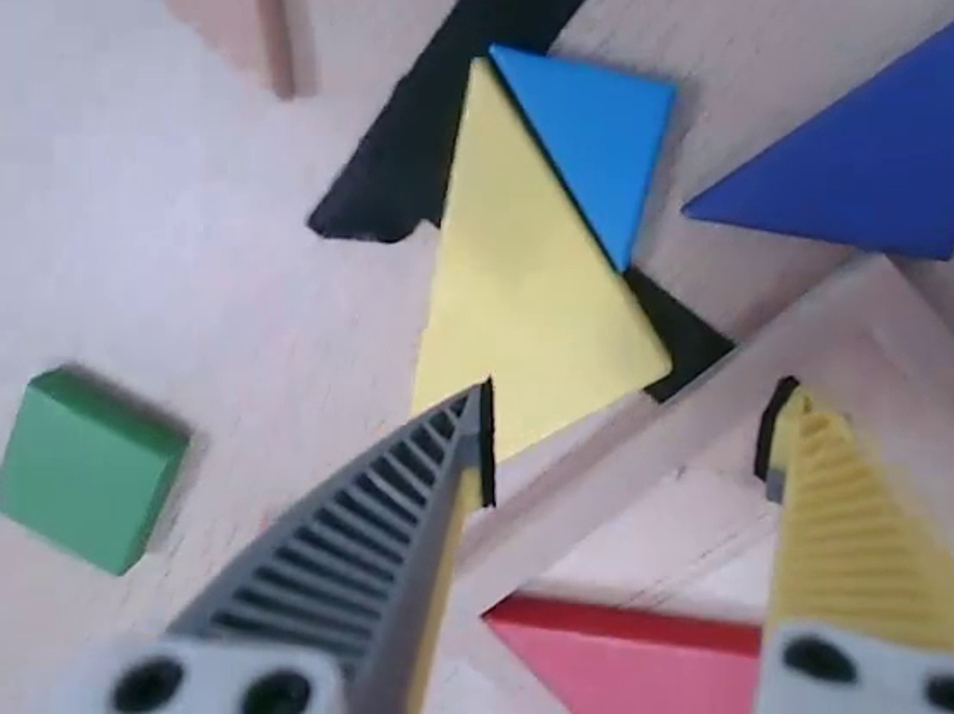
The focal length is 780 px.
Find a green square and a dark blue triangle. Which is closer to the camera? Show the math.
Green square: at (88, 468), depth ≈ 16.5 cm
Dark blue triangle: at (892, 147), depth ≈ 12.9 cm
Compare the depths: 12.9 < 16.5
Answer: dark blue triangle
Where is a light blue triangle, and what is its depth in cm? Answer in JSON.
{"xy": [596, 143], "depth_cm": 13.5}
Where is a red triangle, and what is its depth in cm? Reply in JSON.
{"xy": [636, 656], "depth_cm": 16.3}
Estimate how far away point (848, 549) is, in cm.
9.1
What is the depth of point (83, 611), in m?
0.185
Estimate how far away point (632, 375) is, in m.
0.149
